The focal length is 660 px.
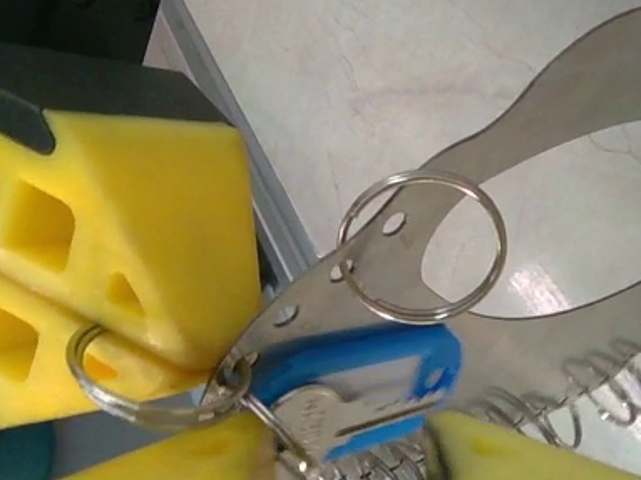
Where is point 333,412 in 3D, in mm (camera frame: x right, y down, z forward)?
(2, 27, 105)

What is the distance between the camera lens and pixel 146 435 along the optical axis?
1.610ft

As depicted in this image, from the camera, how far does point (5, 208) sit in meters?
0.089

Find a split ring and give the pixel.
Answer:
(154, 380)

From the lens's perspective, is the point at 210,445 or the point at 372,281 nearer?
the point at 210,445

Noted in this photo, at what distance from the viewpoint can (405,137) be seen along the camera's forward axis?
32.4 centimetres

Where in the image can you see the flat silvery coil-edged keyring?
(581, 82)

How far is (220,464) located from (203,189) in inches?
1.47

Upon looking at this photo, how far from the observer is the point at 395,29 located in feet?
1.100

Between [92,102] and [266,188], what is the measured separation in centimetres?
31.8

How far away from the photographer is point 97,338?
3.53 inches

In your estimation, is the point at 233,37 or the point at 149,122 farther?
the point at 233,37

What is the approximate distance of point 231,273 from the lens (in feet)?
0.311

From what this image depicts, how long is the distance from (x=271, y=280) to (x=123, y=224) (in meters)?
0.309

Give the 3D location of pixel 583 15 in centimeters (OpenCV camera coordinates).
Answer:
(10.6, -9.0, 25.5)

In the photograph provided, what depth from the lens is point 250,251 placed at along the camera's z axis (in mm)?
99

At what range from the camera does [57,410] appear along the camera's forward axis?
0.096 metres

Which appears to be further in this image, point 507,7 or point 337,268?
point 507,7

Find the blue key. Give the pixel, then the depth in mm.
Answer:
(364, 377), 105 mm

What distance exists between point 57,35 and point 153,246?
0.232 feet
